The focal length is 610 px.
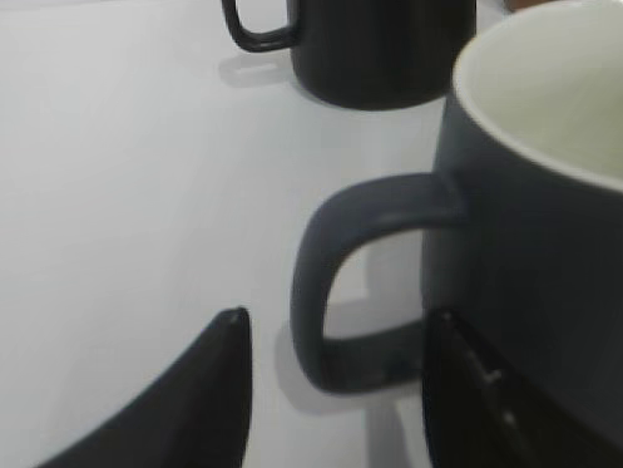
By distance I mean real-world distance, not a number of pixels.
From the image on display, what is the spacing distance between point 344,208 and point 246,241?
0.096m

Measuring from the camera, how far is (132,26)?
382 mm

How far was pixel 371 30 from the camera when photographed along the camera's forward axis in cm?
25.1

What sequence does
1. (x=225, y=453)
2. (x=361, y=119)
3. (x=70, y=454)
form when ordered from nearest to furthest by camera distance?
(x=70, y=454), (x=225, y=453), (x=361, y=119)

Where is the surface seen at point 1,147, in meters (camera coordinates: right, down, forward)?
(-0.142, -0.040, 0.285)

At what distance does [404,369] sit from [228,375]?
0.065m

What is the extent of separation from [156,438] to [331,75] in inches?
8.57

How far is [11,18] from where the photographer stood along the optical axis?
1.368 feet

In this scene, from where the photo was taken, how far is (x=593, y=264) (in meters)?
0.099

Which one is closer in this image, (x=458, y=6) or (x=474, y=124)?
(x=474, y=124)

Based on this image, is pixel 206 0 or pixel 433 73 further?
pixel 206 0

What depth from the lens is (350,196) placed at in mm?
128

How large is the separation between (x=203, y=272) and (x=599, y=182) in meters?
0.141

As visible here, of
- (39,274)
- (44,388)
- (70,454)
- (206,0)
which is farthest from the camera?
(206,0)

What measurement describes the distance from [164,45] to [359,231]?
0.276m

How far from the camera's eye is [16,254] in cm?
22.6

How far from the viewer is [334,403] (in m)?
0.165

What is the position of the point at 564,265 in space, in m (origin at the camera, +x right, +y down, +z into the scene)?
(0.042, 0.005, 0.103)

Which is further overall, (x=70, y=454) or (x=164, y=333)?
(x=164, y=333)

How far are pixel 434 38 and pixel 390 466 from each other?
0.177 meters

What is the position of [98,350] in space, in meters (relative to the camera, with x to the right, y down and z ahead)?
(-0.063, 0.034, 0.188)

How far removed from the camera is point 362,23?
0.250m

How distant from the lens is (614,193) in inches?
3.59
